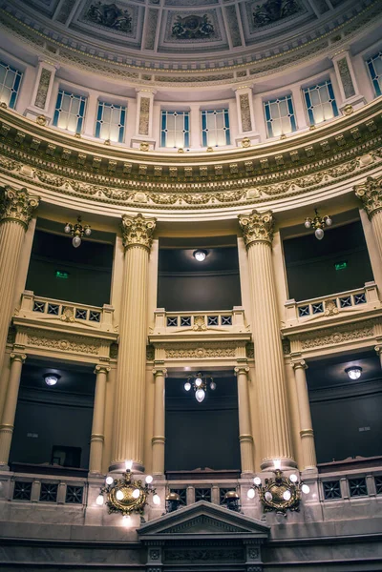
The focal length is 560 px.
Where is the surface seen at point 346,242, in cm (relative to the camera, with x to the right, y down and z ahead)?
(628, -176, 2262)

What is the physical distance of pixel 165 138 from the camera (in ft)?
73.1

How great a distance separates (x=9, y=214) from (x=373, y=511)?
13710 millimetres

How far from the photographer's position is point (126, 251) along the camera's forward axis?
1947cm

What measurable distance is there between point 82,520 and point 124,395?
362 cm

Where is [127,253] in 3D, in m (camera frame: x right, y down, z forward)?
(-2.20, -1.14, 19.36)

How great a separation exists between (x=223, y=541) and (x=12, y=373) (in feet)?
24.7

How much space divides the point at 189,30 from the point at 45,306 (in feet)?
43.8

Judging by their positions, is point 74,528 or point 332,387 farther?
point 332,387

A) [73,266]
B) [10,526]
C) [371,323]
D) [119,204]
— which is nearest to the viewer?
[10,526]

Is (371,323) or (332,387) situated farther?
(332,387)

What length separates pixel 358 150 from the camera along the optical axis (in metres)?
19.0

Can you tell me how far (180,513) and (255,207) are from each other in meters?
10.7

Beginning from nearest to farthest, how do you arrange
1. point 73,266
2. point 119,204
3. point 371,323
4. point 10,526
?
point 10,526, point 371,323, point 119,204, point 73,266

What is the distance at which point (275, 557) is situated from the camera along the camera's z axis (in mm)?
13906

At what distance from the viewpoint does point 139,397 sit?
55.2 feet

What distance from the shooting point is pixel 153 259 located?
19.7 m

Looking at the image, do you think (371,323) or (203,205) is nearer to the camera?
(371,323)

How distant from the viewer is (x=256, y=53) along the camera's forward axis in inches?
904

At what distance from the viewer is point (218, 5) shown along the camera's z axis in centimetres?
2258

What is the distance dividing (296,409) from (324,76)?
13109mm

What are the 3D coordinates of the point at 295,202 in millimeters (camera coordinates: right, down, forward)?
(3649, -2916, 19516)

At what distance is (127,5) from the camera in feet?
74.3
